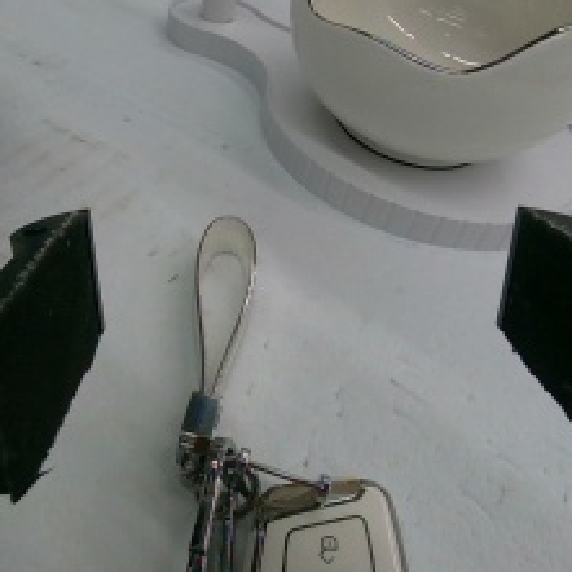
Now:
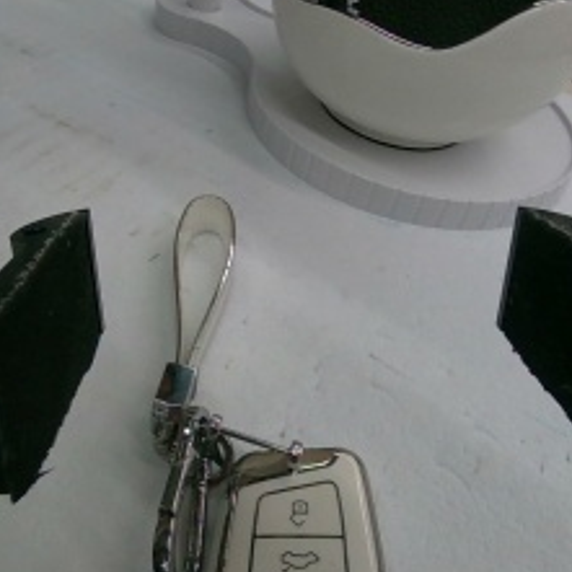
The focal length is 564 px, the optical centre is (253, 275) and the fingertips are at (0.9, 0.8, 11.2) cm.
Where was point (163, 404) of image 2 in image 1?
[188, 435]
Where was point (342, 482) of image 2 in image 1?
[370, 516]
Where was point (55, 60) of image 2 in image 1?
[69, 72]
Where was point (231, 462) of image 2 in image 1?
[258, 494]
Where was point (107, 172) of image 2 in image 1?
[124, 189]
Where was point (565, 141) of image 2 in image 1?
out of view
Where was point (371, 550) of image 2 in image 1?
out of view
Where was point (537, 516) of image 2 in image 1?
[562, 548]
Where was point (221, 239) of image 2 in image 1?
[240, 260]
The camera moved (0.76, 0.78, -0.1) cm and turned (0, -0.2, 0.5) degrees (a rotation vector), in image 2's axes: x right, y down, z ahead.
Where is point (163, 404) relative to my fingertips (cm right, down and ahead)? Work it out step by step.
In image 1: (188, 435)
Lens distortion: small
Corrected for the turn = (188, 435) rotated by (0, 0.2, -0.5) degrees = (191, 435)
Parallax in y = 435 - 404 = 31 px
Pixels from centre = 435 - 275 = 160 px
Depth = (focal length · move down - pixels from centre · move ahead) / parallax = (564 · 0.78 - 160 · (-0.1)) / 31 = (439.92 - (-16)) / 31 = 455.92 / 31 = 14.7 cm
Right of the camera = (x - centre x) · depth / focal length = (163 - 253) · 14.7 / 564 = -2.3 cm
Down from the camera = (y - centre y) · depth / focal length = (404 - 275) · 14.7 / 564 = 3.4 cm
From the fingertips = (right, down, depth) - fingertips = (-2.3, 3.4, 14.7) - (0.9, 0.8, 11.2) = (-3.2, 2.6, 3.5) cm
Would closing now pinch that exact spot? no
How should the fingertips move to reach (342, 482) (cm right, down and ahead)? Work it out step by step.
In image 1: (370, 516)
Lens distortion: small
Corrected for the turn = (370, 516) rotated by (0, 0.2, -0.5) degrees = (374, 515)
Parallax in y = 515 - 482 = 33 px
Pixels from centre = 515 - 275 = 240 px
Depth = (focal length · move down - pixels from centre · move ahead) / parallax = (564 · 0.78 - 240 · (-0.1)) / 33 = (439.92 - (-24)) / 33 = 463.92 / 33 = 14.1 cm
Right of the camera = (x - centre x) · depth / focal length = (342 - 253) · 14.1 / 564 = 2.2 cm
Down from the camera = (y - centre y) · depth / focal length = (482 - 275) · 14.1 / 564 = 5.2 cm
From the fingertips = (right, down, depth) - fingertips = (2.2, 5.2, 14.1) - (0.9, 0.8, 11.2) = (1.3, 4.4, 2.9) cm
Would closing now pinch that exact spot? no
